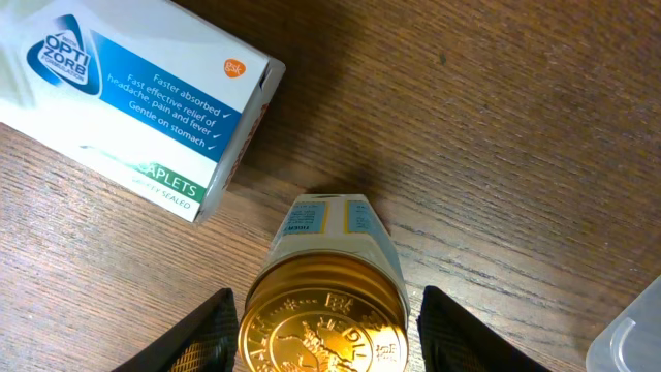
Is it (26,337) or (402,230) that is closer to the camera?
(402,230)

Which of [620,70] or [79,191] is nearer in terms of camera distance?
[620,70]

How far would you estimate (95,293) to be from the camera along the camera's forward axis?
0.138m

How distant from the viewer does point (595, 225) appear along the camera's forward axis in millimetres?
115

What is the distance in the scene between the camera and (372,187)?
11.5cm

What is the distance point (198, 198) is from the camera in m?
0.091

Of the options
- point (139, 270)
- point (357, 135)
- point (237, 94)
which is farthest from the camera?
point (139, 270)

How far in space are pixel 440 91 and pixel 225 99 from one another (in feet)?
0.210

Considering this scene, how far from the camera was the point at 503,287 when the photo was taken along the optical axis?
0.125m

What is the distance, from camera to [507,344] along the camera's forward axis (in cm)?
6.2

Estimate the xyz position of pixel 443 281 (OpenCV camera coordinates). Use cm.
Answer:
(4.2, 3.6, 12.6)

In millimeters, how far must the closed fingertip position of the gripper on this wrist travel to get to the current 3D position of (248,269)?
46

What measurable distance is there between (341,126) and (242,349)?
6.9cm

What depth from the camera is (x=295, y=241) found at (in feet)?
0.289

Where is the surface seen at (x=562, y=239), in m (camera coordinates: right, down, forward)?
(0.082, 0.019, 0.118)

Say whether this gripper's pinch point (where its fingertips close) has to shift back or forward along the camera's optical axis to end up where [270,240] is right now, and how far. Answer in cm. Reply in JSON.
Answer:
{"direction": "forward", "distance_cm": 2.9}

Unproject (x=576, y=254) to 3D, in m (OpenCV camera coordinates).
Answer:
(0.088, 0.024, 0.119)

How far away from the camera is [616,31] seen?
0.095 meters

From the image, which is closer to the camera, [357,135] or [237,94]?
[237,94]

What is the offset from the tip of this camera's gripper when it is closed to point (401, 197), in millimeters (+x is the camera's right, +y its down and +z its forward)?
(25, -30, 20)

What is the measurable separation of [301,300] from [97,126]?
6.7 centimetres

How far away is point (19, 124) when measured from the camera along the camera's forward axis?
0.283 feet

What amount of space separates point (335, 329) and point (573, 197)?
0.312 feet

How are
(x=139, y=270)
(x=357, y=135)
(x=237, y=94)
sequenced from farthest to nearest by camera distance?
(x=139, y=270) → (x=357, y=135) → (x=237, y=94)

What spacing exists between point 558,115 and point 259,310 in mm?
104

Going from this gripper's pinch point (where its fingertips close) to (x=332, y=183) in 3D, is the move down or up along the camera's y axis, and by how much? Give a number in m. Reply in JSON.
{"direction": "up", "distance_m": 0.035}

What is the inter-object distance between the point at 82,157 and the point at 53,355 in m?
0.122
